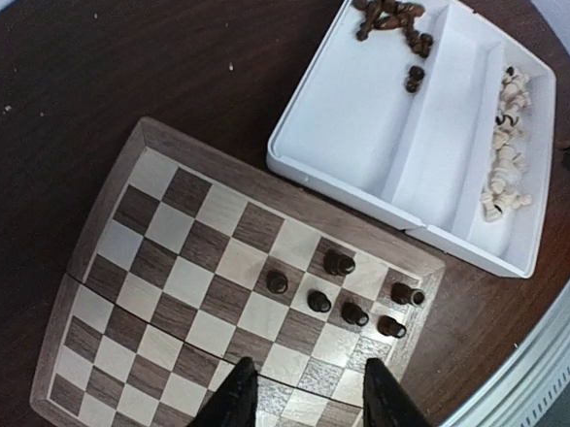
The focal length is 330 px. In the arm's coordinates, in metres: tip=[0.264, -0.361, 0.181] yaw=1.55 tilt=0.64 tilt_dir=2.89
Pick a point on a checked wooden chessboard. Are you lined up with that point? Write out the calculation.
Checked wooden chessboard: pixel (164, 301)
Spot straight below the gripper: (278, 311)
Error right in the image ≈ -0.086 m
Error up in the image ≈ 0.005 m
Image right, in the arm's axes = (cos(yaw), sin(yaw)) = (cos(1.55), sin(1.55)) = (0.021, 1.000)
Image up, in the arm's axes = (-sin(yaw), cos(yaw)) = (-1.000, 0.021)
Move = error right × image right + error up × image up = -0.086 × (0.021, 1.000) + 0.005 × (-1.000, 0.021) = (-0.007, -0.086) m
New position = tip + move = (0.264, -0.361) + (-0.007, -0.086) = (0.257, -0.447) m
Distance to move = √((-0.007)² + (-0.086)²) = 0.086 m
Lined up (within 0.02 m)? 0.086 ≥ 0.02, so no
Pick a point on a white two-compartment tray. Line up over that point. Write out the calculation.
White two-compartment tray: pixel (401, 155)
Spot straight below the gripper: (278, 311)
Error right in the image ≈ 0.105 m
Error up in the image ≈ 0.130 m
Image right, in the arm's axes = (cos(yaw), sin(yaw)) = (cos(1.55), sin(1.55)) = (0.021, 1.000)
Image up, in the arm's axes = (-sin(yaw), cos(yaw)) = (-1.000, 0.021)
Move = error right × image right + error up × image up = 0.105 × (0.021, 1.000) + 0.130 × (-1.000, 0.021) = (-0.128, 0.108) m
New position = tip + move = (0.264, -0.361) + (-0.128, 0.108) = (0.136, -0.253) m
Distance to move = √((-0.128)² + 0.108²) = 0.167 m
Lined up to begin with (within 0.02 m)? 0.167 ≥ 0.02, so no
